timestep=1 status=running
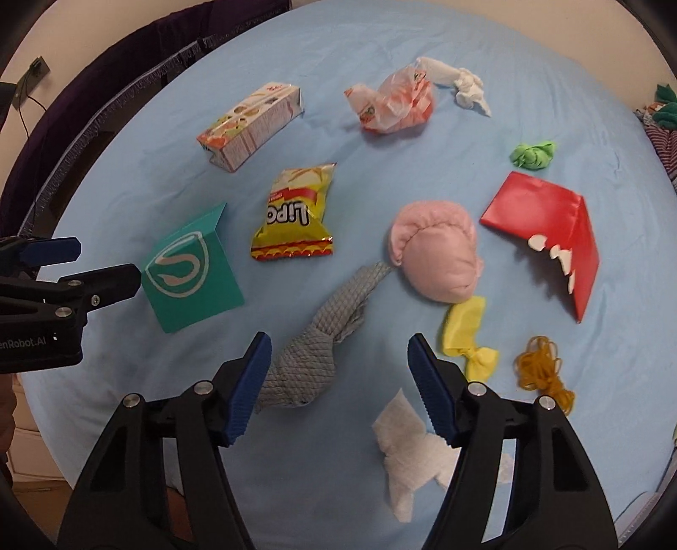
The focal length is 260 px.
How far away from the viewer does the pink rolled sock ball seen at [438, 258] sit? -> 14.7 centimetres
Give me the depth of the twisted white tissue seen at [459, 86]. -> 23.5 centimetres
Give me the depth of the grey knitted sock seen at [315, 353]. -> 15.6 centimetres
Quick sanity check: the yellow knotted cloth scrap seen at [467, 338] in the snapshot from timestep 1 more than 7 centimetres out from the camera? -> yep
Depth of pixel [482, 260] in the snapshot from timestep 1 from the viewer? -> 16.8 centimetres
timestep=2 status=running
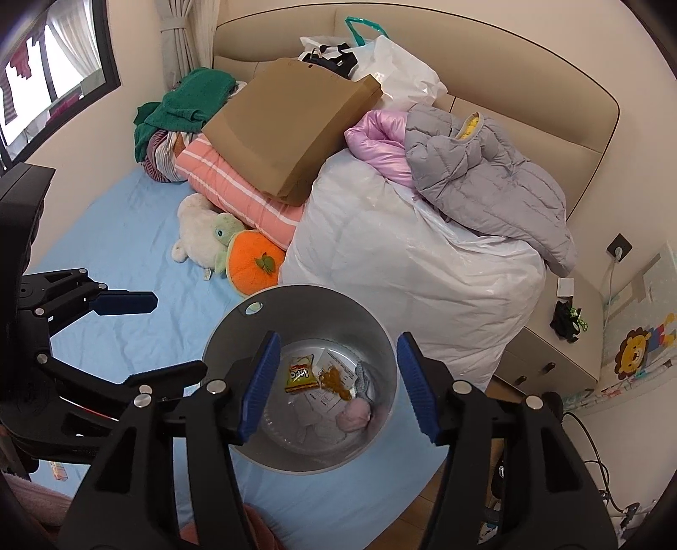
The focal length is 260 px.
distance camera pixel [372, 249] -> 37.1 centimetres
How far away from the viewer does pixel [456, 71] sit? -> 47.6 centimetres
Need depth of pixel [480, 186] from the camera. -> 34.3 centimetres
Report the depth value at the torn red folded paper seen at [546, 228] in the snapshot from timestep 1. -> 15.7 centimetres
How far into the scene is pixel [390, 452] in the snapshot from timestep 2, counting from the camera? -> 42.1 centimetres
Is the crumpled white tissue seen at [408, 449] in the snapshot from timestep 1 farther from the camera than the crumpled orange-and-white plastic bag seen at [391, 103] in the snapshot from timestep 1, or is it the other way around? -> the crumpled orange-and-white plastic bag
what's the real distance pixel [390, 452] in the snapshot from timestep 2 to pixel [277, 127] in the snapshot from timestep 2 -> 69.9 centimetres
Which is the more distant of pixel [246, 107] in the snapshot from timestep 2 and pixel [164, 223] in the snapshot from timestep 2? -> pixel [164, 223] in the snapshot from timestep 2
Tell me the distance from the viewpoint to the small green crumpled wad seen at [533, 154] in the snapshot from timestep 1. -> 19.5 centimetres
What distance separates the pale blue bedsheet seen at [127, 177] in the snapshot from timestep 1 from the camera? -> 26.3 centimetres
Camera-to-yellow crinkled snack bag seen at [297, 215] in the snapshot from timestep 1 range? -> 18.1 centimetres
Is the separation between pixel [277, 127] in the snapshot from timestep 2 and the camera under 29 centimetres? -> nope
